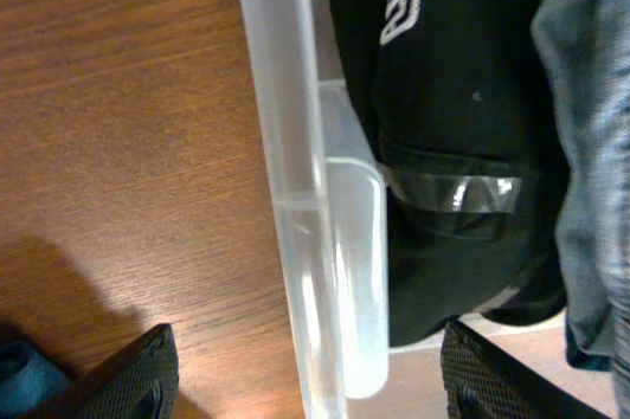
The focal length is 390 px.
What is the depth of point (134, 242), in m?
0.215
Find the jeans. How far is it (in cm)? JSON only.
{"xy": [612, 36], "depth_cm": 10.2}
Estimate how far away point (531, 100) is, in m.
0.126
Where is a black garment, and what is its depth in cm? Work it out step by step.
Location: (449, 92)
Edges: (385, 165), (555, 136)
Size in pixels = sqrt((555 - 385)^2 + (165 - 136)^2) = 172 px
Real size ≈ 5.8 cm
Depth = focal length * real size / size in pixels = 390 * 5.8 / 172 = 13.2 cm
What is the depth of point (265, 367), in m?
0.260
